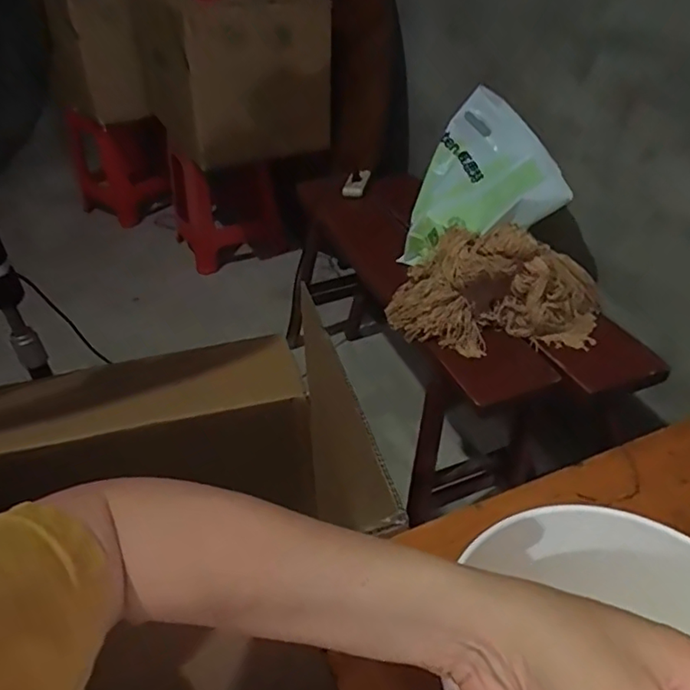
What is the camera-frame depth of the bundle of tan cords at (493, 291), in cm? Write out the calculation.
Edges: (385, 309), (599, 304)
Actual size across the view: about 36.9 cm
Apparent size = sqrt((599 - 385)^2 + (309 - 304)^2) = 214 px
Focal length: about 580 px
Distance from the camera = focal length * actual size / apparent size = 580 * 36.9 / 214 = 100.0 cm
